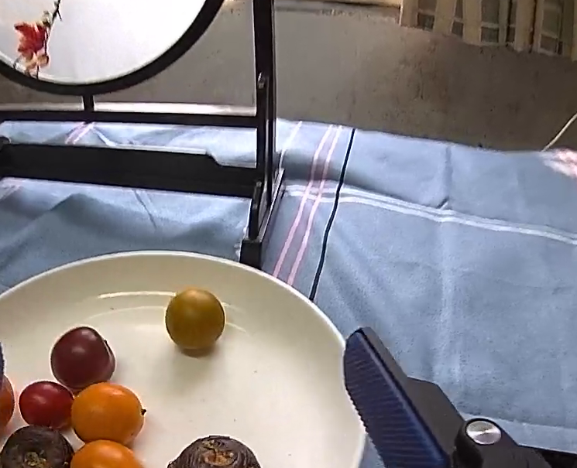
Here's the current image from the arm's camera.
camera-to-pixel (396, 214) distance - 46.5 centimeters.
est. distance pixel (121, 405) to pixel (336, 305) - 18.4 centimeters.
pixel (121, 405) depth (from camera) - 22.1 centimeters.
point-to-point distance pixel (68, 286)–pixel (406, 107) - 91.0 centimeters.
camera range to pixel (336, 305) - 35.7 centimeters.
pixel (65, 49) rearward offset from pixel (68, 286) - 6.2 centimeters.
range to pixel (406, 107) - 104.7 centimeters.
